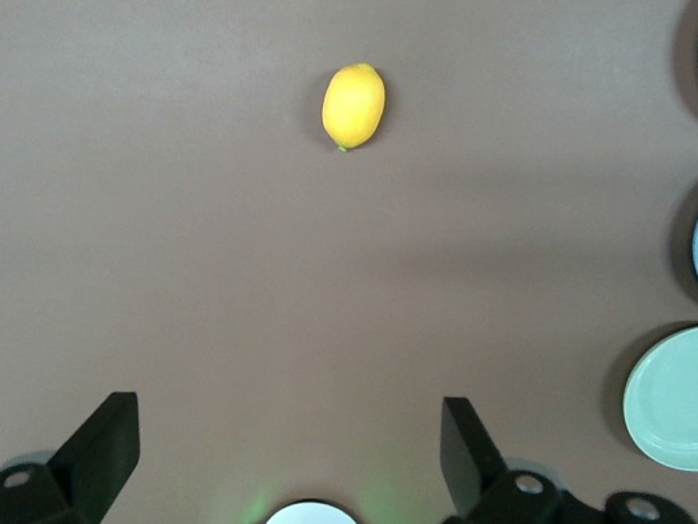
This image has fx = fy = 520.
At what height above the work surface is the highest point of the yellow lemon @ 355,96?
~60mm
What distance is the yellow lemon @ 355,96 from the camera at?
~516mm
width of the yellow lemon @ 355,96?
~60mm
